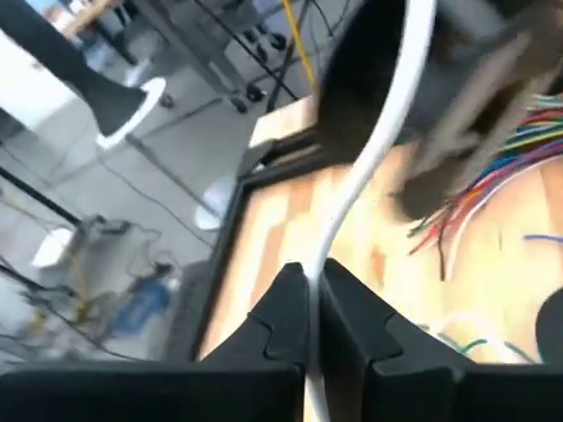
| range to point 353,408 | 7 cm |
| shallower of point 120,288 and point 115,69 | point 120,288 |
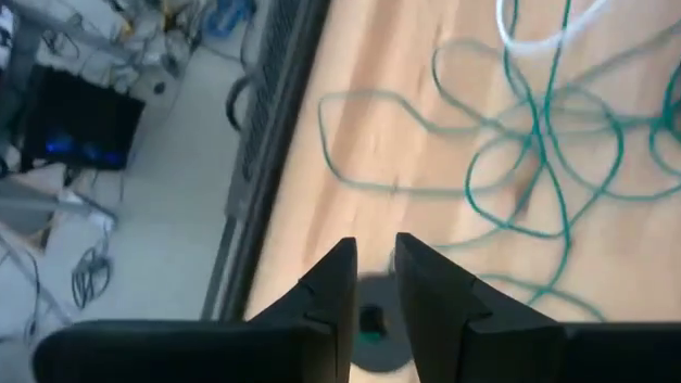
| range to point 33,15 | 179 cm |
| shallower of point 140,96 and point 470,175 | point 470,175 |
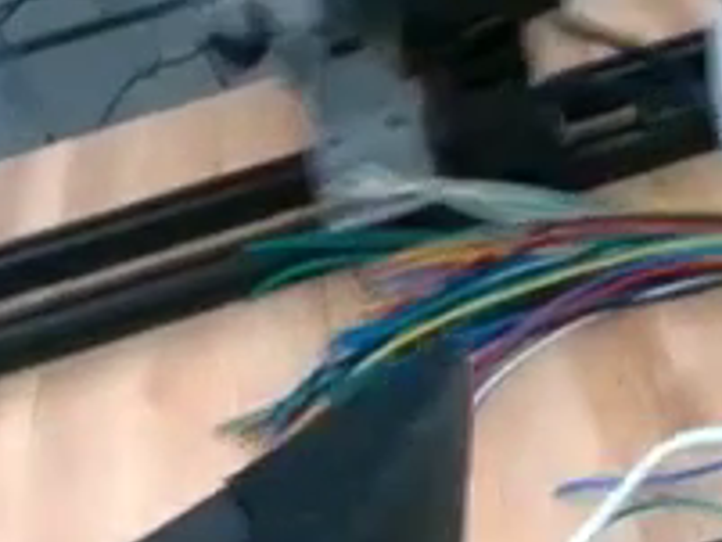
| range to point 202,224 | 57 cm |
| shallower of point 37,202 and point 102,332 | point 102,332 |
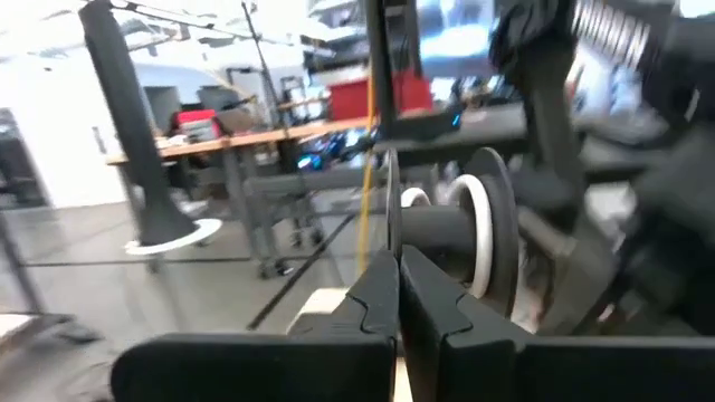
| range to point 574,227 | 21 cm |
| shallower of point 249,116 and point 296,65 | point 249,116 |
